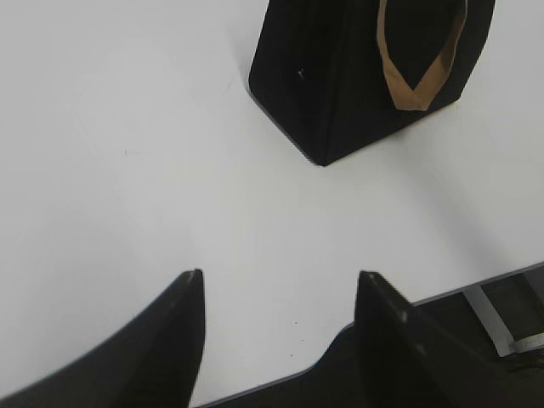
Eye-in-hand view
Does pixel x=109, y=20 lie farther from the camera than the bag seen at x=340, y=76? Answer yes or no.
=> Yes.
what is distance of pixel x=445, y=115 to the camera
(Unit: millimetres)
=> 538mm.
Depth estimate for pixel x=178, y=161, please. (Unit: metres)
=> 0.442m.
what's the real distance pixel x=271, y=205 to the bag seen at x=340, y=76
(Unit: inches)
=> 5.5in.
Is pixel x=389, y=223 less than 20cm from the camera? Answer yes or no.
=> No.
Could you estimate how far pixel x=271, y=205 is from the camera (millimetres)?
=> 422mm.
